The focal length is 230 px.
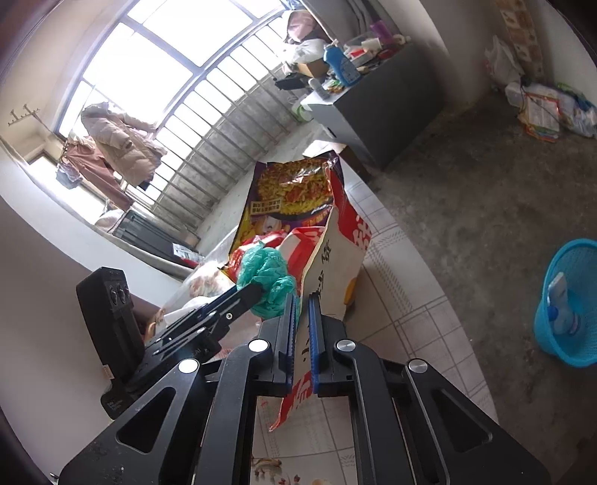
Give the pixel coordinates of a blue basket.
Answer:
(571, 306)

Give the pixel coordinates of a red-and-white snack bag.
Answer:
(336, 257)

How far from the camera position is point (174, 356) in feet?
0.391

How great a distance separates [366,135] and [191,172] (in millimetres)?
1900

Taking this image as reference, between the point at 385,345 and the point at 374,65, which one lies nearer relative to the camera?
the point at 385,345

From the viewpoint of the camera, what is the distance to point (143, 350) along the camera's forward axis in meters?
0.126

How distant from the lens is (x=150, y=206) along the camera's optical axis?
2.102 m

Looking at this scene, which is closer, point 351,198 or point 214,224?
point 351,198

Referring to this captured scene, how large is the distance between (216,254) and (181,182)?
2049mm

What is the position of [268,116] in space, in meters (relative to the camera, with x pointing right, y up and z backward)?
(-0.367, 1.244, -1.932)

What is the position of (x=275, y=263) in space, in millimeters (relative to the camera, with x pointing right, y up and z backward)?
(-28, -16, -207)

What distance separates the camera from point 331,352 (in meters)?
0.078

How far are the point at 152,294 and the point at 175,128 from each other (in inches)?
61.48

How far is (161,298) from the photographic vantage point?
1184 mm

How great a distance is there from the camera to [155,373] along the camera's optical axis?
108mm

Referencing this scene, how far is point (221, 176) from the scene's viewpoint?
86.81 inches

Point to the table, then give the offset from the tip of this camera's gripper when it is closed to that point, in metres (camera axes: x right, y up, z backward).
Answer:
(396, 321), offset (0.086, -0.037, -0.071)

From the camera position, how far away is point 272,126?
201.6 centimetres

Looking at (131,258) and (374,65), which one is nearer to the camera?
(374,65)

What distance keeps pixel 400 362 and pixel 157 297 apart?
4.654 feet
